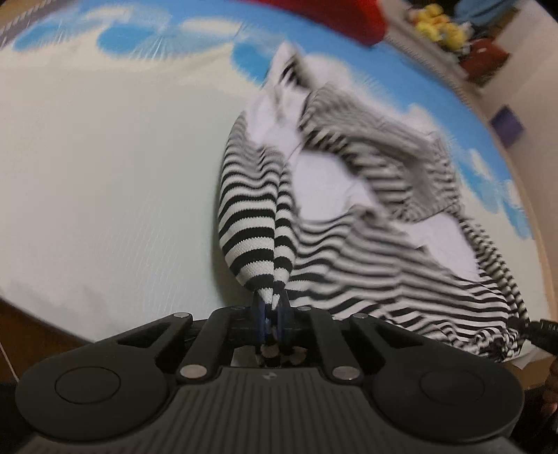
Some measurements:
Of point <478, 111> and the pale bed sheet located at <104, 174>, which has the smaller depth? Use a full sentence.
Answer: Depth-wise, of point <478, 111> and the pale bed sheet located at <104, 174>, the nearer is the pale bed sheet located at <104, 174>.
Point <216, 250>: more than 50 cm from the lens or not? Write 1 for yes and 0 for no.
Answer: 0
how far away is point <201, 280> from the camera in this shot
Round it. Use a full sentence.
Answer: Point <201, 280> lies at roughly 22 cm from the camera.
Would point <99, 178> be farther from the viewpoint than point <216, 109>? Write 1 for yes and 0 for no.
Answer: 0
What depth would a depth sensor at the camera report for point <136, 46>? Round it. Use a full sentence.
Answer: The camera's distance to point <136, 46> comes out to 33 cm.
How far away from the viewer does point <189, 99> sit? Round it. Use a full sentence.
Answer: The estimated depth of point <189, 99> from the camera is 31 cm.
